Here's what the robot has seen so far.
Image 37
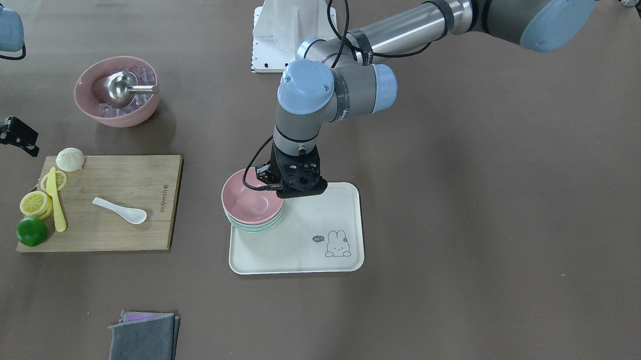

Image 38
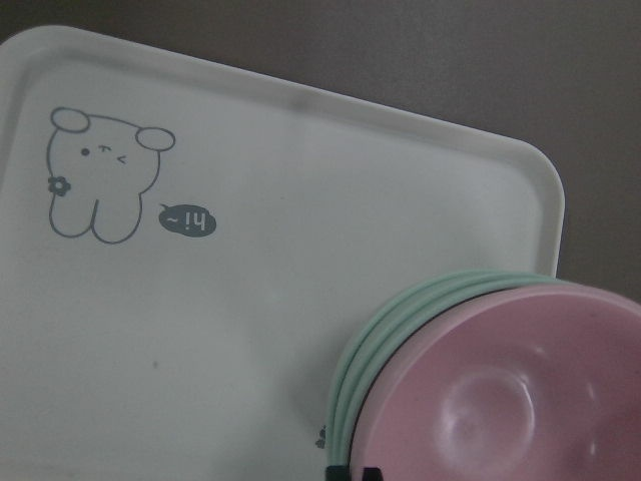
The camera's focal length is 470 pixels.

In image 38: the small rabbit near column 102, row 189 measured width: 48 millimetres.
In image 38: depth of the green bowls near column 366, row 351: 206 millimetres.
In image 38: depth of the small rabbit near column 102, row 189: 230 millimetres.
